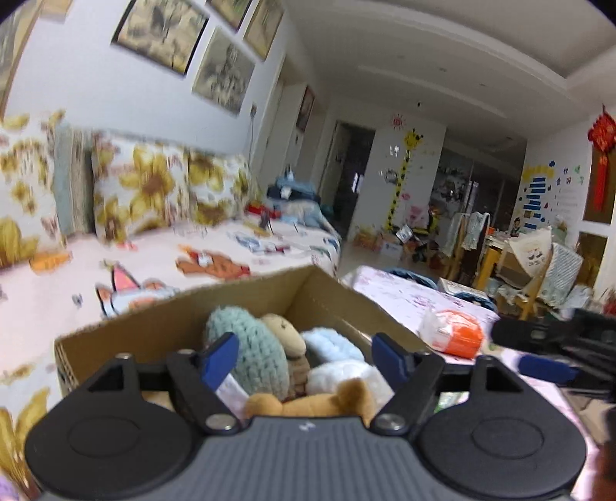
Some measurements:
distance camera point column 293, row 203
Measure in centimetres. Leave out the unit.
173.4

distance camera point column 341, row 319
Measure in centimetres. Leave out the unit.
30.3

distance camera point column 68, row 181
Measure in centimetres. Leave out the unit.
55.6

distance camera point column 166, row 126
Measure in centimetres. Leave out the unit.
106.2

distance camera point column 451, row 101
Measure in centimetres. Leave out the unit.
241.8

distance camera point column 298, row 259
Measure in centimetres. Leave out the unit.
108.4

